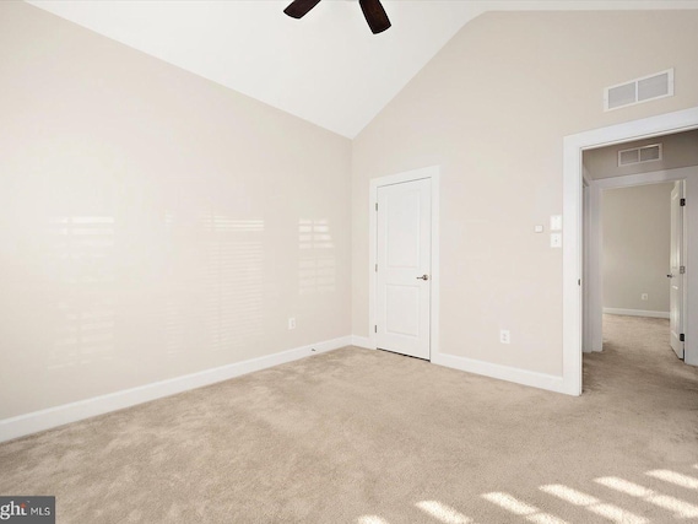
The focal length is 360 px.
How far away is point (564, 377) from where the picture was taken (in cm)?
297

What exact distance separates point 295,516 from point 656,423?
2464mm

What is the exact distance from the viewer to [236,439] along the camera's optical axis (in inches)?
90.8

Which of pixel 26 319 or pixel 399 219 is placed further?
pixel 399 219

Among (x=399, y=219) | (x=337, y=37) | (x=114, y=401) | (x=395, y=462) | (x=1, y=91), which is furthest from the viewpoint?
(x=399, y=219)

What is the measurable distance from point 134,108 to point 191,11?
2.84 ft

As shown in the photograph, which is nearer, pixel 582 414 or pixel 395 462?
pixel 395 462

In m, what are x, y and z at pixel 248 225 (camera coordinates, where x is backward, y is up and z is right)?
(-3.66, 0.37, -1.00)

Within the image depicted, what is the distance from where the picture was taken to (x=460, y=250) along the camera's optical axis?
12.0 feet

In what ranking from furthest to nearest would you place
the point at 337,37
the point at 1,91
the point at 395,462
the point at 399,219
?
1. the point at 399,219
2. the point at 337,37
3. the point at 1,91
4. the point at 395,462

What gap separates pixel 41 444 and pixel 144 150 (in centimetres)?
216

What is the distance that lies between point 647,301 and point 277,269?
23.2ft

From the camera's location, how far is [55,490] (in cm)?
184

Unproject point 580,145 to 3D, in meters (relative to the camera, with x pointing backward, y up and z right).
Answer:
(-2.90, 0.96, 1.92)

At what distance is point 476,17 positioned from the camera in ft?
11.5

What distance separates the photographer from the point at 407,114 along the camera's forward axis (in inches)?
163

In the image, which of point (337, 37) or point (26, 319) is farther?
point (337, 37)

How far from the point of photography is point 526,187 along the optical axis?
3204mm

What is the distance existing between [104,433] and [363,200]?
3.41m

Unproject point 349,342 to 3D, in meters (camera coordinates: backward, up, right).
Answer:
(-4.75, -1.06, 0.01)

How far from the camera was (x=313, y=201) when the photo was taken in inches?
168

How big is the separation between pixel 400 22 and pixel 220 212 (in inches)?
97.9

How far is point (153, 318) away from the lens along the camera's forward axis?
9.98 ft
